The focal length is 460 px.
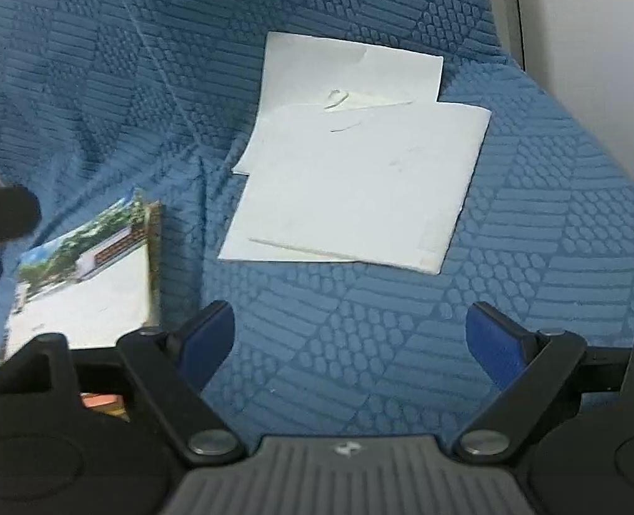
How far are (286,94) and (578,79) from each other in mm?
331

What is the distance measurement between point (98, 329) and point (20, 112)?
351 millimetres

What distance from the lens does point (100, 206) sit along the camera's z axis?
51.7 cm

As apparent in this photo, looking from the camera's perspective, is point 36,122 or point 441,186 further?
point 36,122

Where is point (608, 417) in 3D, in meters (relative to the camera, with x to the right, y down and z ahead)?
(0.043, 0.026, 0.057)

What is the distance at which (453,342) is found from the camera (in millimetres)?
274

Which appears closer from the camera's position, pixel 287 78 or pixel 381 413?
pixel 381 413

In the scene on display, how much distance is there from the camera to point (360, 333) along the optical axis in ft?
0.991

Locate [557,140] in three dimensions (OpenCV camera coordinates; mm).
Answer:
(203, -95, 342)

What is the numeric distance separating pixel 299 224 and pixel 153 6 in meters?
0.248

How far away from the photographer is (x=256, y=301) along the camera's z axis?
1.154 ft

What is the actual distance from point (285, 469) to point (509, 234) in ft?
0.957

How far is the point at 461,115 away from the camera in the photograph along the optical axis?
394mm

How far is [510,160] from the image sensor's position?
0.348 metres

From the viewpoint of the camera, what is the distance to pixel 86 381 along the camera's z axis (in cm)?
8.5

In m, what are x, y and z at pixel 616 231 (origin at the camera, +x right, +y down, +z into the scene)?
(0.207, -0.012, 0.272)

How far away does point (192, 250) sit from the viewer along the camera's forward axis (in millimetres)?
415

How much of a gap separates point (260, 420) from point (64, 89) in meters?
0.442

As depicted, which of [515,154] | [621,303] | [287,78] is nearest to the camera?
[621,303]

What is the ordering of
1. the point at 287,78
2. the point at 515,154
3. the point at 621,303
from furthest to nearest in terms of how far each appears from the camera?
the point at 287,78
the point at 515,154
the point at 621,303

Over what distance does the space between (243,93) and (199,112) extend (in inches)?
2.06

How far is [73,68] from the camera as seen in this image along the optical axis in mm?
450
